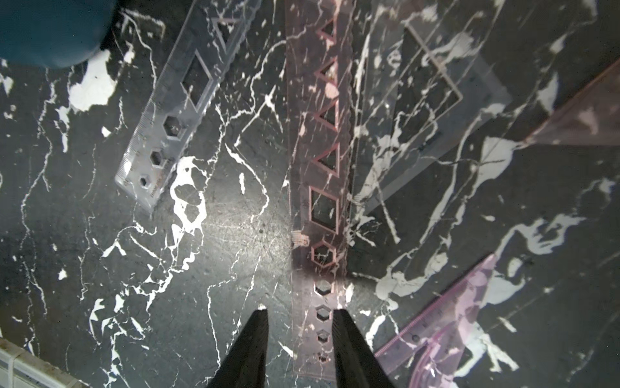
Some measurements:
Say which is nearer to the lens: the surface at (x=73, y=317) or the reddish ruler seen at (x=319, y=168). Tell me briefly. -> Pretty sure it's the reddish ruler seen at (x=319, y=168).
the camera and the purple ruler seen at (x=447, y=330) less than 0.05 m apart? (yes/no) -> No
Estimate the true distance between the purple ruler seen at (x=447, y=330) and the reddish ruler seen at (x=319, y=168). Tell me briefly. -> I get 0.110 m.
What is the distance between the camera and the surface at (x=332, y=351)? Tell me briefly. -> About 0.133 m.
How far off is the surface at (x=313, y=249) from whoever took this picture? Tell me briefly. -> The depth is 0.125 m.
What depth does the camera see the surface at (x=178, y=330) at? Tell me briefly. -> That's 0.153 m.
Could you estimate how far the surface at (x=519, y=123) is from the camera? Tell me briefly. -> It's about 0.097 m away.
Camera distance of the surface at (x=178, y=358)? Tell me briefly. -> Depth: 0.158 m.
